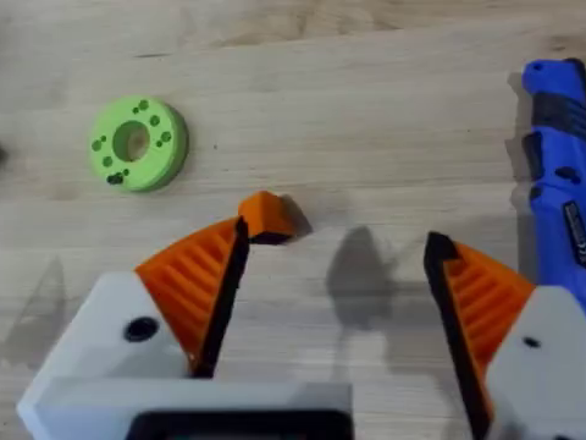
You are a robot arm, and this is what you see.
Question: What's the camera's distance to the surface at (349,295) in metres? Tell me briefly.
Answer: Somewhere near 0.367 m.

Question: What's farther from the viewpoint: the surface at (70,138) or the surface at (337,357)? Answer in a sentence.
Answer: That would be the surface at (70,138).

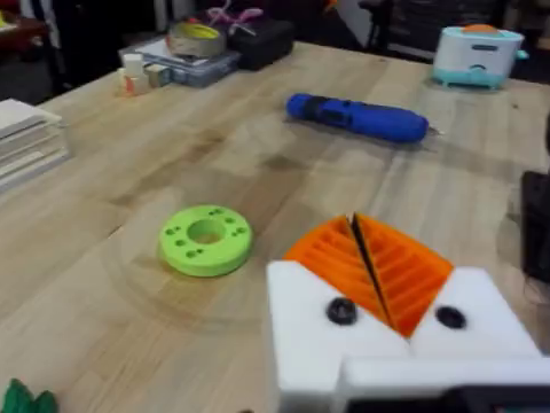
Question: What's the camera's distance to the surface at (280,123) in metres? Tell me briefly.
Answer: Somewhere near 0.641 m.

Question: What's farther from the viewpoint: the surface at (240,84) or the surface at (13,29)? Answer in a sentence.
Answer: That would be the surface at (13,29).

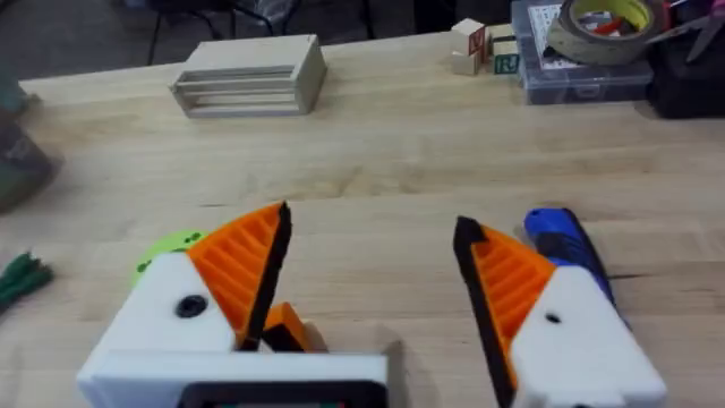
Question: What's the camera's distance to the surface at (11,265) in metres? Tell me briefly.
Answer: Somewhere near 0.423 m.

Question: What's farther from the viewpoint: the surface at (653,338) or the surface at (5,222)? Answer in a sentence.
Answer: That would be the surface at (5,222).

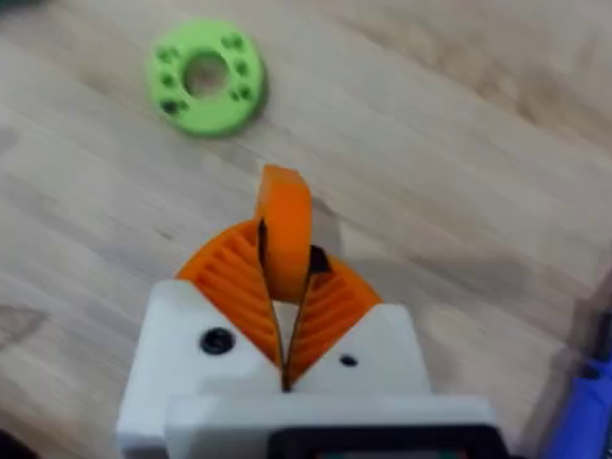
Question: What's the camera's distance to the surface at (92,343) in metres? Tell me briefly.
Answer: Somewhere near 0.358 m.

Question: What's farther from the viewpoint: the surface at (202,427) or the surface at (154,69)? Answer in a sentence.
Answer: That would be the surface at (154,69).

